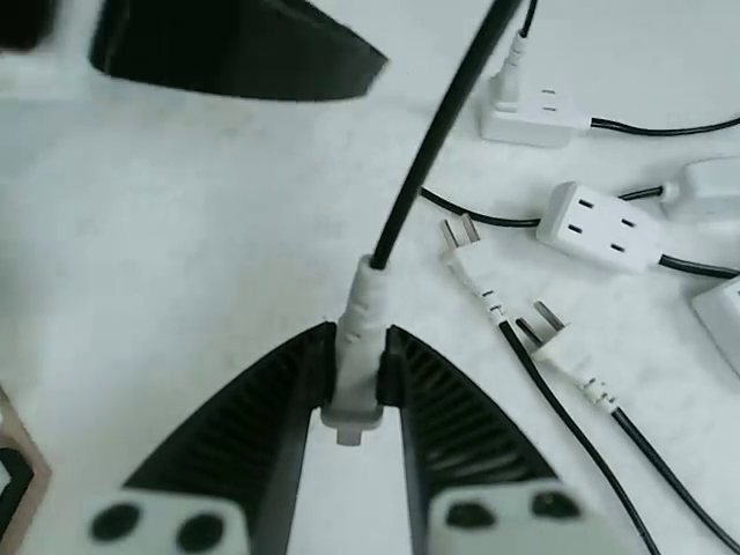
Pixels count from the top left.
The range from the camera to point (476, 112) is 28.5 cm.
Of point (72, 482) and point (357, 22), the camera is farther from point (357, 22).
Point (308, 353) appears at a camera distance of 11.8 cm.
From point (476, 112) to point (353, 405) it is 20.6 cm.
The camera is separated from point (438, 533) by 7.2 cm.
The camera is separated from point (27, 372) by 21.2 cm.
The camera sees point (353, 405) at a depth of 12.9 cm.
